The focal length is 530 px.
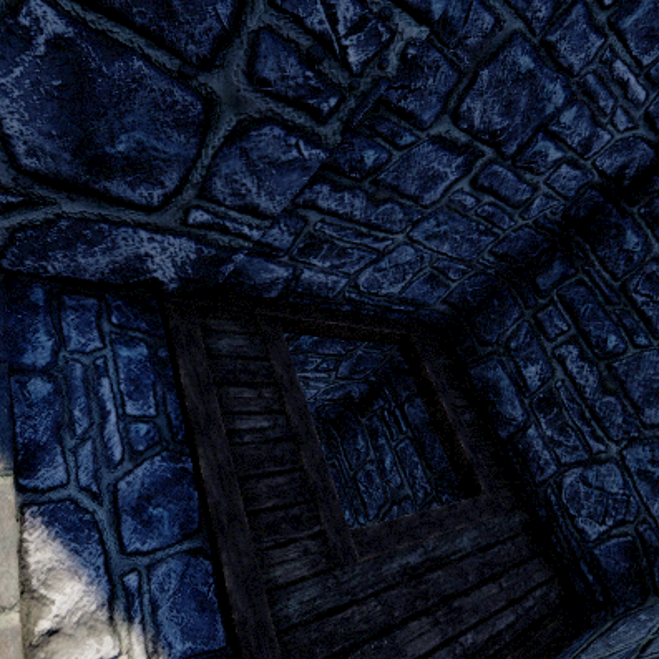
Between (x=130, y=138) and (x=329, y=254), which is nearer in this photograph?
(x=130, y=138)

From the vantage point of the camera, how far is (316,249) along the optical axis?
3.80 m

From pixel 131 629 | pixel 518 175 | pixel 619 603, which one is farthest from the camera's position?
pixel 619 603

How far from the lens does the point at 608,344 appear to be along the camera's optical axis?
4306 millimetres

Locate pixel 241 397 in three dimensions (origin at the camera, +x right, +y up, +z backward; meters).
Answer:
(-0.52, -0.42, -3.46)

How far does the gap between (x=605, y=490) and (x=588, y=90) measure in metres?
3.16

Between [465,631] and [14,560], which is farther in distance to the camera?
[465,631]

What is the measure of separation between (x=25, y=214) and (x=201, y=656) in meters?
2.15

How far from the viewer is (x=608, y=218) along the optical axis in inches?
173

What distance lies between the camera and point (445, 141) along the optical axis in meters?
3.25

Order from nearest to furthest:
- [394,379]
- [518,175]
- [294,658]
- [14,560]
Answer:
[14,560] < [294,658] < [518,175] < [394,379]

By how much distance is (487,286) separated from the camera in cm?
510

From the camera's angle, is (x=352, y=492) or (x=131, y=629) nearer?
(x=131, y=629)

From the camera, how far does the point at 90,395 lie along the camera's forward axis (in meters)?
2.94

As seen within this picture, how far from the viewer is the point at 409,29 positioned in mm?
2359

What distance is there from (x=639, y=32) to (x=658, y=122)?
1.05 meters

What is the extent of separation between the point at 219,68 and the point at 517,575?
3.99m

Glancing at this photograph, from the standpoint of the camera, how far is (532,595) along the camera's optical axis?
402cm

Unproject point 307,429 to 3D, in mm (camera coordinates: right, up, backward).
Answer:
(-113, -652, -3614)

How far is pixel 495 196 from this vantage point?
12.8 feet

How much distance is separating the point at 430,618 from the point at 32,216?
3.14 metres

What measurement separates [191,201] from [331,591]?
225 cm

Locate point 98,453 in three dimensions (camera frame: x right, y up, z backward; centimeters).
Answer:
(-108, -59, -279)
